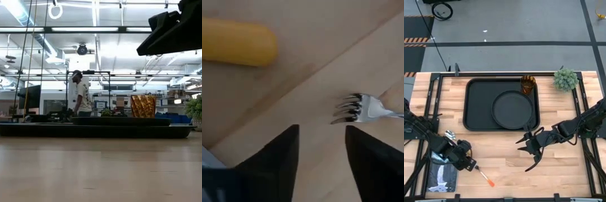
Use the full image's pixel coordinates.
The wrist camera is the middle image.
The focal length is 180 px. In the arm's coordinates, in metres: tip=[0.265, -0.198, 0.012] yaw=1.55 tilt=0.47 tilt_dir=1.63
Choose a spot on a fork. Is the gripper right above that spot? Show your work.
Fork: at (394, 114)
Going straight down, the gripper lands at: (307, 120)
Offset right in the picture: about 0.097 m
Offset up in the picture: about -0.015 m (measured in the arm's xy plane; from this camera angle, the point appears above the landing spot)
Picture right, in the arm's axes = (cos(yaw), sin(yaw)) = (cos(1.55), sin(1.55)) = (0.021, 1.000)
Picture up, in the arm's axes = (-sin(yaw), cos(yaw)) = (-1.000, 0.021)
Move = offset right * picture right + offset up * picture up = 0.097 * (0.021, 1.000) + (-0.015) * (-1.000, 0.021) = (0.017, 0.097) m
New position = tip + move = (0.265, -0.198) + (0.017, 0.097) = (0.282, -0.101) m
Distance to move = sqrt(0.017^2 + 0.097^2) = 0.098 m
Lined up (within 0.02 m)? 0.098 >= 0.02, so no
